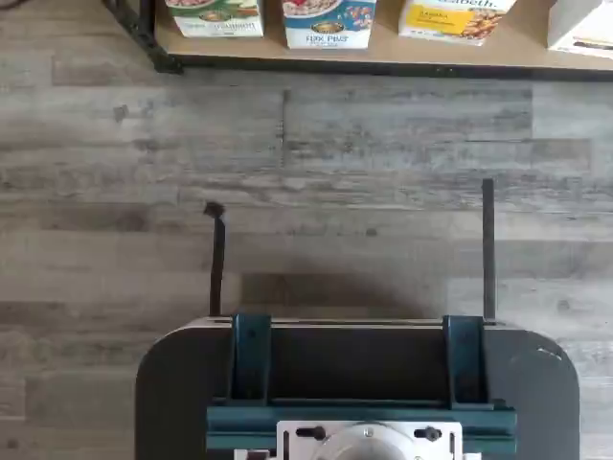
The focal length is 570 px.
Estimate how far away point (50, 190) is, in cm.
100.2
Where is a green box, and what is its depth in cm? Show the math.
Position in the image: (215, 18)
Endpoints: (173, 18), (262, 18)
Size in the image = 262 - 173 = 89 px
Real size: about 12.8 cm
Distance from the camera = focal length * real size / size in the image = 570 * 12.8 / 89 = 82.0 cm
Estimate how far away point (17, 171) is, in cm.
100.4
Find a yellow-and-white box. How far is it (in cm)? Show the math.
Position in the image: (455, 22)
Endpoints: (398, 23), (497, 23)
Size in the image = 497 - 398 = 99 px
Real size: about 14.3 cm
Distance from the camera = focal length * real size / size in the image = 570 * 14.3 / 99 = 82.3 cm
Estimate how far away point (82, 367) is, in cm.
99.7
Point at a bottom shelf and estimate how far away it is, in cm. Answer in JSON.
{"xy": [382, 54], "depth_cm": 91.4}
